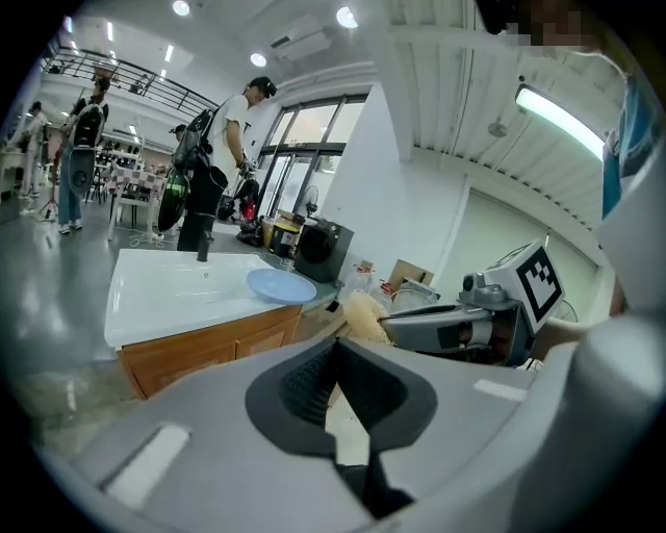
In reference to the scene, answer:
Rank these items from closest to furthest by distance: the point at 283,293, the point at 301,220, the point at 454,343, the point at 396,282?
the point at 454,343 → the point at 283,293 → the point at 301,220 → the point at 396,282

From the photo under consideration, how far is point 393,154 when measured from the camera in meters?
2.321

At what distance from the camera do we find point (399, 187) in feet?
7.648

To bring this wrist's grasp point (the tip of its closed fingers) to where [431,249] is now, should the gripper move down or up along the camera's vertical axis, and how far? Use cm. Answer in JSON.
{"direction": "up", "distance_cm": 25.9}

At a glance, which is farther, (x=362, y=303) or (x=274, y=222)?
(x=274, y=222)

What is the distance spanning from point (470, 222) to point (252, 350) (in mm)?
2970

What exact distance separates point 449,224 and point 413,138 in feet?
4.778

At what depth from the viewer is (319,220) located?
6.939 feet

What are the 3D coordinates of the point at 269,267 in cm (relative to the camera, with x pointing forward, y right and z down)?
(72.1, -31.5, 2.0)

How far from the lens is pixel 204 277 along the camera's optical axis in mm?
456

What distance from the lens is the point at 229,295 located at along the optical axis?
0.487 metres

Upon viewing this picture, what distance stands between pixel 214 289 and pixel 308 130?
4.790 meters

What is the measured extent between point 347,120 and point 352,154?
1397mm

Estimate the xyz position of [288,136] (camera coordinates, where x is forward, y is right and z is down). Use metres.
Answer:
(3.811, -1.356, -3.709)

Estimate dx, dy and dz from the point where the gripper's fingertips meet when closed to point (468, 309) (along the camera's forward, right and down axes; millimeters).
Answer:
(15, 124, -7)

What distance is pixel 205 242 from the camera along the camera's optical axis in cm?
47.7

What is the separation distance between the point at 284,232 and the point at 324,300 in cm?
140.2

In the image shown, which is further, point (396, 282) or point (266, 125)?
point (266, 125)

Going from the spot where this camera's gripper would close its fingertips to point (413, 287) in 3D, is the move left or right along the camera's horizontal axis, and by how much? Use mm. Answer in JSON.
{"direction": "right", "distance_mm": 947}

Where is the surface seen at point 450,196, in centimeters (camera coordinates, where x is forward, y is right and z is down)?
(199.8, 176.4, -102.3)

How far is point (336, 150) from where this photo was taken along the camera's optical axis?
3.097 m

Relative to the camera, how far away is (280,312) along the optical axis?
497 mm

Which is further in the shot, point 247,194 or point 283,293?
point 247,194

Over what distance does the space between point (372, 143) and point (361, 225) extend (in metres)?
1.608

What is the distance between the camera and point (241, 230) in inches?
104.54

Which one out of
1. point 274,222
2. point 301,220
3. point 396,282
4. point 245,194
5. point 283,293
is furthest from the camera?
point 245,194

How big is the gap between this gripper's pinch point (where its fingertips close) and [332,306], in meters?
1.765
